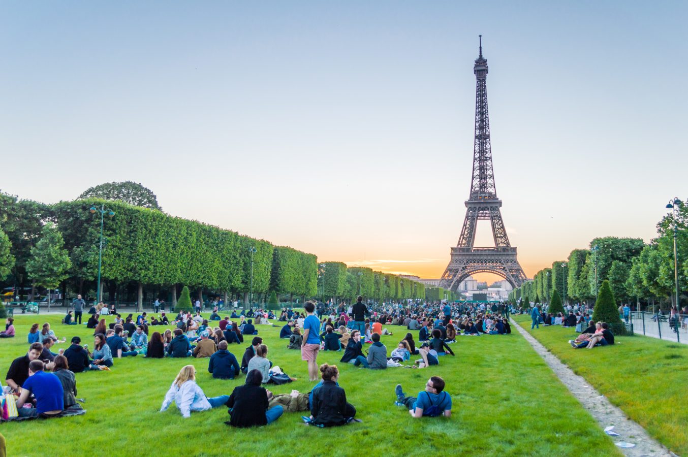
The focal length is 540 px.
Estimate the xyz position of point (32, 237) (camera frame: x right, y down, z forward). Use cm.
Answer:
(-2947, 89, 5159)

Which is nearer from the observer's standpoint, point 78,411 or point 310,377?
point 78,411

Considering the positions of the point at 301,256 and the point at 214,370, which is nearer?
the point at 214,370

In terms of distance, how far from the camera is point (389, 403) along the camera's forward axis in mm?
11211

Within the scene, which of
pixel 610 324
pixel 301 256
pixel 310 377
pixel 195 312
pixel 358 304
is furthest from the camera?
pixel 301 256

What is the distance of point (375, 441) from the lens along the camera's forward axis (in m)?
8.63

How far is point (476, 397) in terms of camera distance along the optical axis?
39.9 feet

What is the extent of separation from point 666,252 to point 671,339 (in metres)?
18.7

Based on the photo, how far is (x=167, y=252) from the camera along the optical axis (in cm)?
5078

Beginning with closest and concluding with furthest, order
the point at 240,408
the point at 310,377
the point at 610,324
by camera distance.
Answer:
the point at 240,408 < the point at 310,377 < the point at 610,324

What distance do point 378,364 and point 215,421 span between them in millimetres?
7147

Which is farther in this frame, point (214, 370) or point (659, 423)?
point (214, 370)

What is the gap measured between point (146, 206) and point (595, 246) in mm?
57192

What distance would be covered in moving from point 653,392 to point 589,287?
188ft

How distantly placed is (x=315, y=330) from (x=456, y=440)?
5182 millimetres

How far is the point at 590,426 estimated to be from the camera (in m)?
9.88

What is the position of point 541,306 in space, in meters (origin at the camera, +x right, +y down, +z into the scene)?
(24.46, 9.73, 67.50)

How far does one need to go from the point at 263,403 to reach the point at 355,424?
1.66 meters

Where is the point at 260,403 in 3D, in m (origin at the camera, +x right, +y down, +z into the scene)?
(-1.43, 3.02, 9.36)

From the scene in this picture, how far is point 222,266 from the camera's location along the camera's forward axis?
58312mm

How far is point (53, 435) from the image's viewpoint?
8.57 metres

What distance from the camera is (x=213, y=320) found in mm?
37656

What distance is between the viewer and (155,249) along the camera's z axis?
49.4 m
